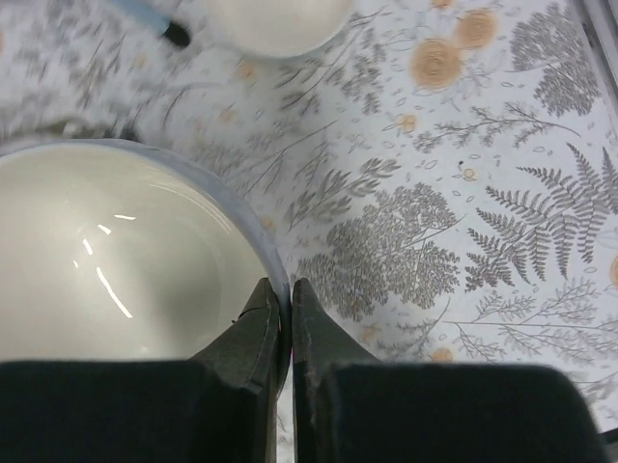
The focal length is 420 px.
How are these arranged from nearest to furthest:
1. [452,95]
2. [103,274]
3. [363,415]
[363,415] → [103,274] → [452,95]

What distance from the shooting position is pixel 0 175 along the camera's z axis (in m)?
0.120

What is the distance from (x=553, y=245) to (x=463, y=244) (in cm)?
7.3

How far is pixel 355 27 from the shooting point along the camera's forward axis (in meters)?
0.347

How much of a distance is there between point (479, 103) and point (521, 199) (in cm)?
8.6

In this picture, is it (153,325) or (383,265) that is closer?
(153,325)

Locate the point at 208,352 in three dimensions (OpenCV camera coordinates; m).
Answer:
(-0.020, 0.024, 0.080)

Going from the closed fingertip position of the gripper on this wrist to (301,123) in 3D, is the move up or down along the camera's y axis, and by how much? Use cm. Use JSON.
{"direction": "up", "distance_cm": 11.1}

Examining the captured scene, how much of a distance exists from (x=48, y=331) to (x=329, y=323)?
0.121 metres

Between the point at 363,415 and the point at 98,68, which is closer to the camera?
the point at 363,415

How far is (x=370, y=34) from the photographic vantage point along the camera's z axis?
0.347m

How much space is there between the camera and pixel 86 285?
0.166m

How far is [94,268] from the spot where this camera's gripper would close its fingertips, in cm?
8.2

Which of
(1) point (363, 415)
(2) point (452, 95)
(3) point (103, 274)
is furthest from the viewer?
(2) point (452, 95)

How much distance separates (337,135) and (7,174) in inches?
10.53

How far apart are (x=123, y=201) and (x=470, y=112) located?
294 millimetres

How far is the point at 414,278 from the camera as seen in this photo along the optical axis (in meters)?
0.361

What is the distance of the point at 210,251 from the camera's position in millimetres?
166

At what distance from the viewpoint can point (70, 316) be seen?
16.2cm

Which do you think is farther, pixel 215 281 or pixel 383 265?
pixel 383 265

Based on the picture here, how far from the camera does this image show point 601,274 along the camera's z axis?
14.02 inches

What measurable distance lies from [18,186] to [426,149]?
29.9cm

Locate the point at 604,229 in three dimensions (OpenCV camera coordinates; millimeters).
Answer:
(244, -2, 353)

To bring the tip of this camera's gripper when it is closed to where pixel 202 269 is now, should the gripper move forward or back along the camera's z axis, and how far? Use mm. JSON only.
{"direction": "forward", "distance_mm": 22}

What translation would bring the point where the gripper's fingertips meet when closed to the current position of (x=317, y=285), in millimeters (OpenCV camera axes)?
(15, 27, 215)

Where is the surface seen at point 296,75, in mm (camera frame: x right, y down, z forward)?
(-11, -131, 351)

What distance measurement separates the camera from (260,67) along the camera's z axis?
0.351 metres
